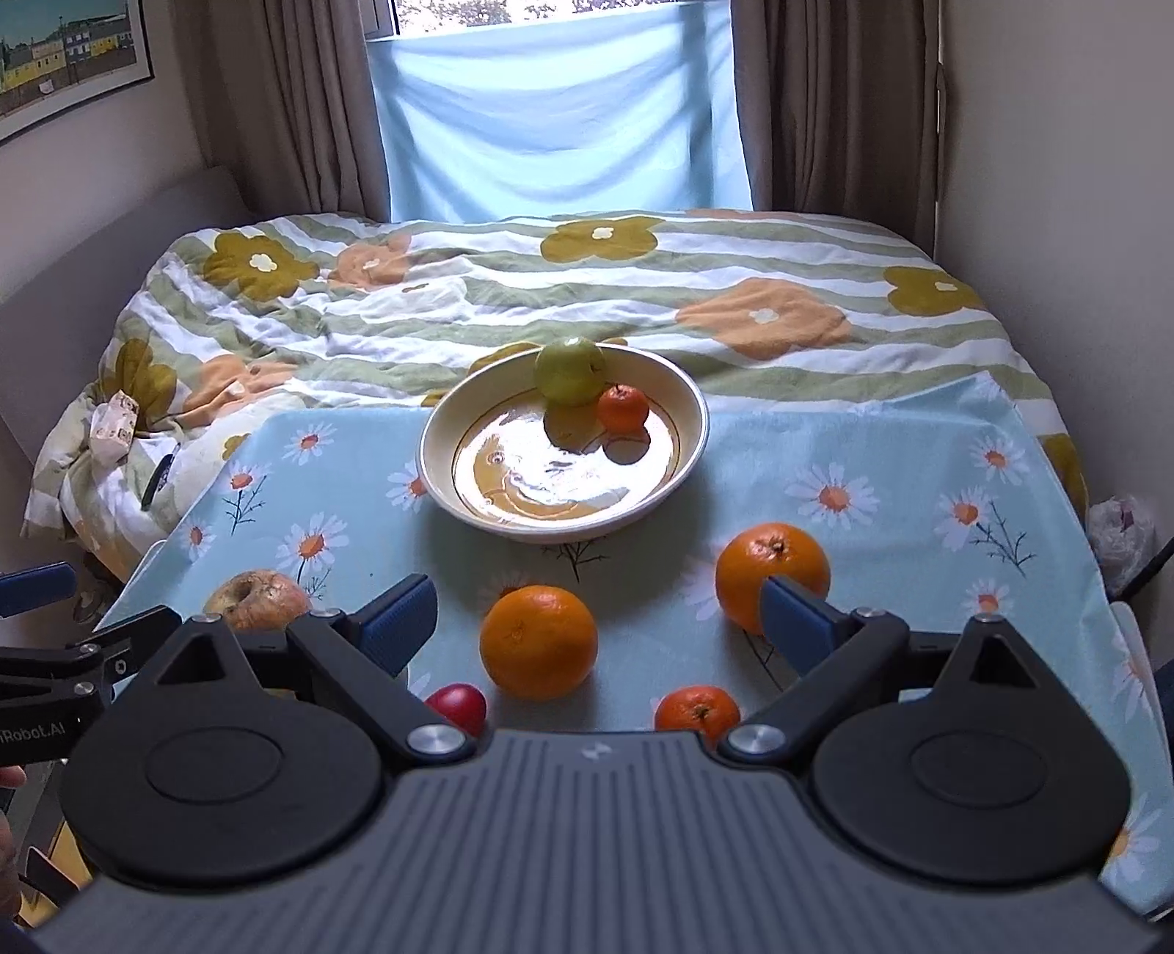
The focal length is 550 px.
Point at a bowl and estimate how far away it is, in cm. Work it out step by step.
Pixel: (519, 468)
Endpoints: (418, 453), (706, 437)
Apparent size = √((706 - 418)² + (453 - 437)²) = 288 px
Real size ≈ 19.6 cm
Depth = focal length × real size / apparent size = 550 × 19.6 / 288 = 37.4 cm
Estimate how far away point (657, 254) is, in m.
1.079
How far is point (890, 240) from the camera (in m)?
1.132
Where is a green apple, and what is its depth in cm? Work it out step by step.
Pixel: (569, 369)
Endpoints: (535, 373), (604, 370)
Apparent size = √((604 - 535)² + (373 - 370)²) = 69 px
Real size ≈ 5.4 cm
Depth = focal length × real size / apparent size = 550 × 5.4 / 69 = 43.0 cm
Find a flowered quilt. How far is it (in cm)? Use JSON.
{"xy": [776, 310], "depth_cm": 87.4}
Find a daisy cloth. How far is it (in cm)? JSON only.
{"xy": [939, 511], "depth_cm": 32.0}
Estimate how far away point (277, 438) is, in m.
0.459
